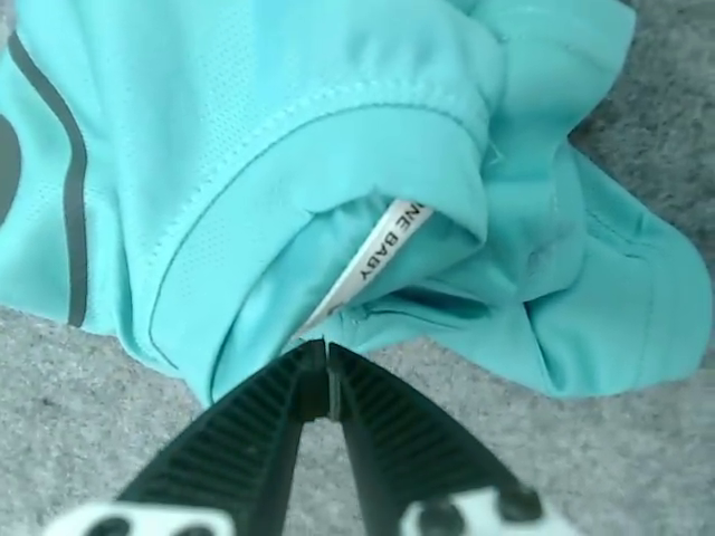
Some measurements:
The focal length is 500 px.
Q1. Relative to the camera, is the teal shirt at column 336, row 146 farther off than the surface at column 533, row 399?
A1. no

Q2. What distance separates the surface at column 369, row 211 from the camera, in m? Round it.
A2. 0.11 m

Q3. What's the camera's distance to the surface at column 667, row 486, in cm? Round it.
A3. 17 cm

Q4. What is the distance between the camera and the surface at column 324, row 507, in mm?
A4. 191 mm

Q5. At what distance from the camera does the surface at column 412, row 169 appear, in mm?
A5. 104 mm

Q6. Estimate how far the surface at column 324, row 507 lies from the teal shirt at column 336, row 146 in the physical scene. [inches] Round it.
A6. 6 in

